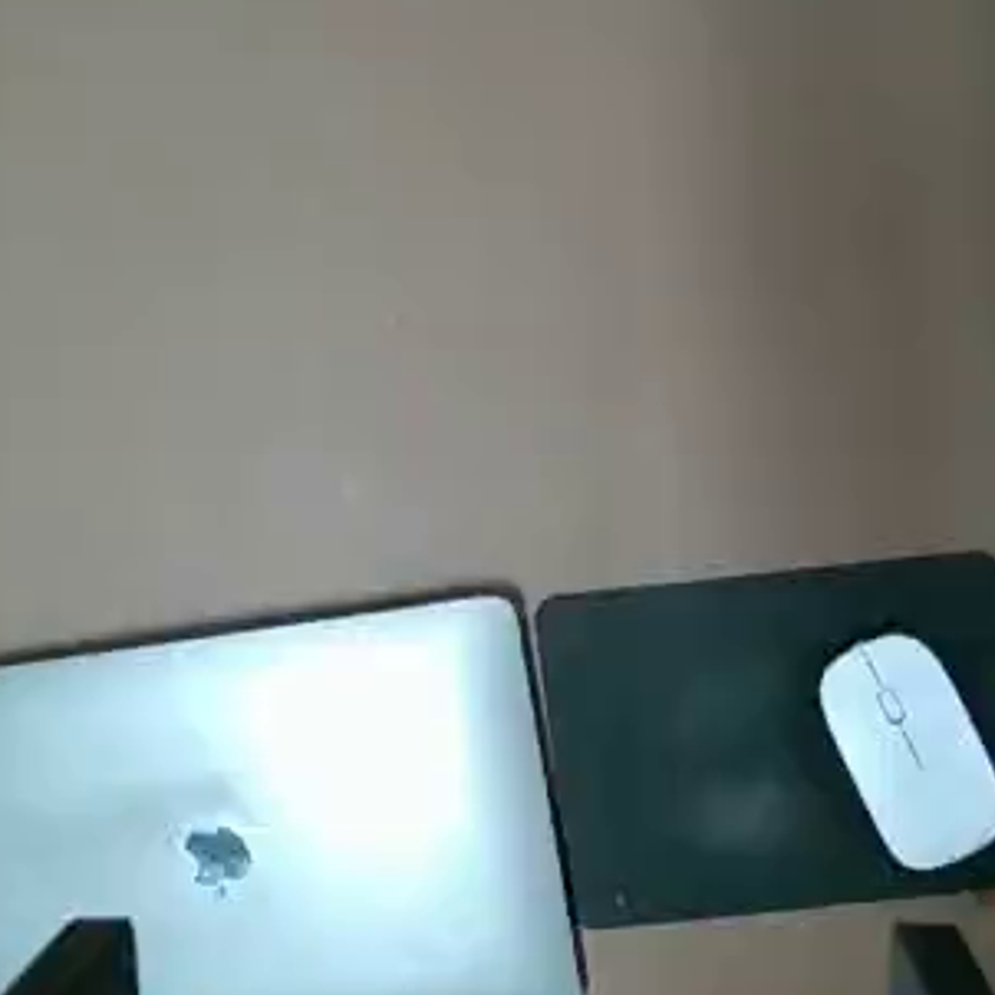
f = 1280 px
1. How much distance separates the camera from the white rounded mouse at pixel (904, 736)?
Roughly 55.7 cm
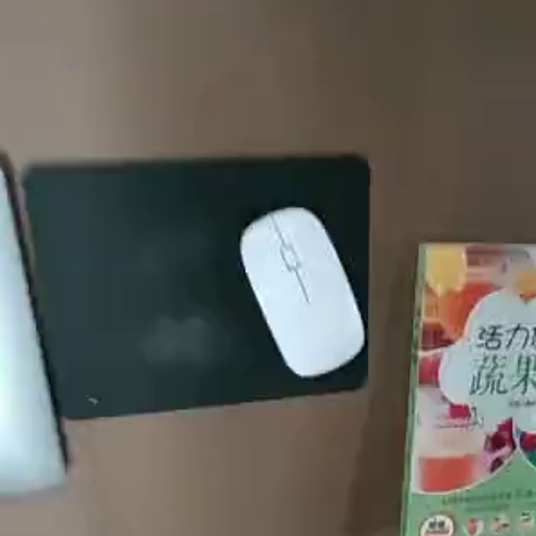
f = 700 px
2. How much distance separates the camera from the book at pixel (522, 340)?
Roughly 50.6 cm
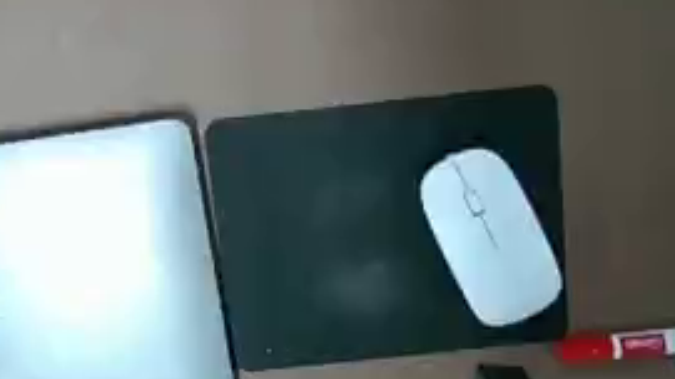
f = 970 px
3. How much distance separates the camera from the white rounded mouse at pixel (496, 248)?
Roughly 56.0 cm
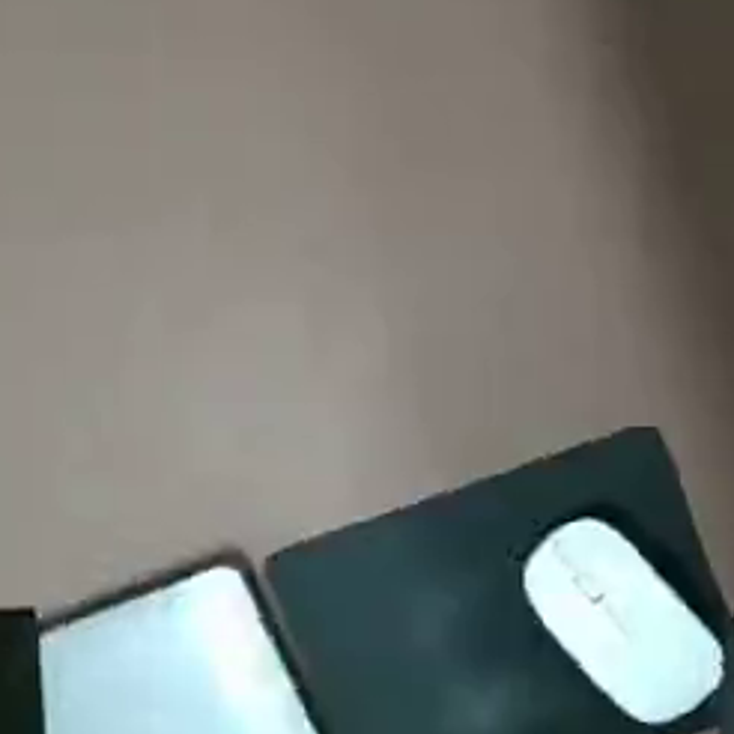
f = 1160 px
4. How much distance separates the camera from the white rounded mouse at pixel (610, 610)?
Roughly 54.8 cm
